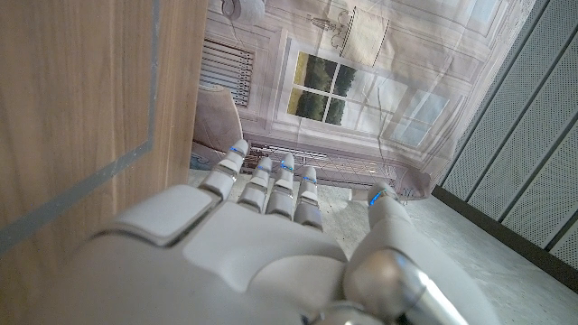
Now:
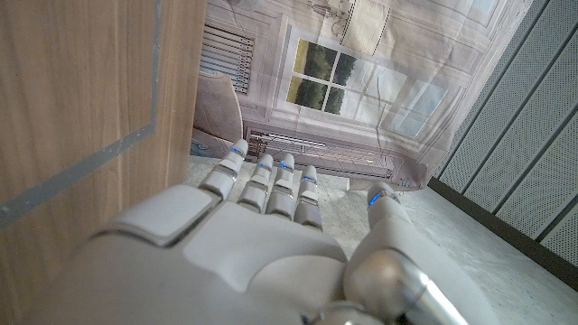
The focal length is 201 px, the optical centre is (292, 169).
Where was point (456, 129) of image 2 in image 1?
[459, 138]
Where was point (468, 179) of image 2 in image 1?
[471, 187]
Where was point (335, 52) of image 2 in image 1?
[335, 64]
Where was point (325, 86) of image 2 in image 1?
[326, 97]
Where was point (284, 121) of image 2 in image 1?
[284, 133]
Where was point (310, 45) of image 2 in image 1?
[310, 57]
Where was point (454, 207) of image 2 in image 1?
[459, 215]
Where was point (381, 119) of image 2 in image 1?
[383, 129]
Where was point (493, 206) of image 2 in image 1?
[498, 214]
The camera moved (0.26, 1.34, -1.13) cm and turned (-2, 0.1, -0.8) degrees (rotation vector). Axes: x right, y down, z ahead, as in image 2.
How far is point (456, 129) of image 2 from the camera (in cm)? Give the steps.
Same point in image 1: (459, 138)
Lens distortion: small
Without the rotation = (459, 138) rotated by (2, -0.1, 0.8) degrees = (460, 133)
Shift in x = 460 - 456 = 4 px, too small to triangulate
Estimated depth: about 70.8 cm
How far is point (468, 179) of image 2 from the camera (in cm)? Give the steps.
Same point in image 1: (471, 187)
Lens distortion: small
Without the rotation = (471, 187) rotated by (2, -0.1, 0.8) degrees = (470, 182)
Shift in y = 182 - 179 = 3 px, too small to triangulate
Estimated depth: about 126.6 cm
